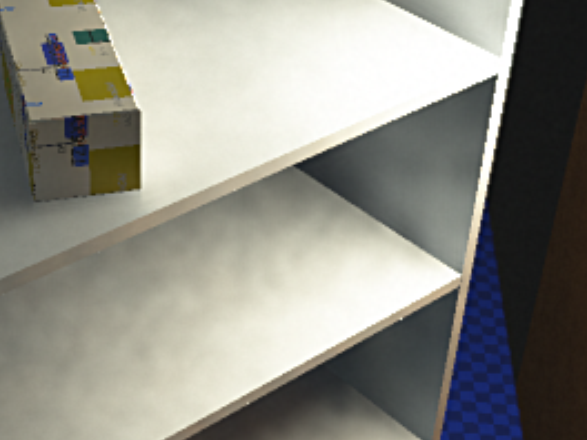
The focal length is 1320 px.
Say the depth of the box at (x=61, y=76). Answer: Roughly 53.4 centimeters.
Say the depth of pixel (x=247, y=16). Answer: Roughly 67.0 centimeters.
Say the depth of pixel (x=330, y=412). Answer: Roughly 82.0 centimeters.
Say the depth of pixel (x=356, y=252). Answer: Roughly 73.6 centimeters.
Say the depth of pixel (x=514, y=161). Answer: Roughly 275.2 centimeters.
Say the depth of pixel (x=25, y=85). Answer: Roughly 52.7 centimeters.
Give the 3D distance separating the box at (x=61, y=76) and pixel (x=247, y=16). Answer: Roughly 16.0 centimeters.
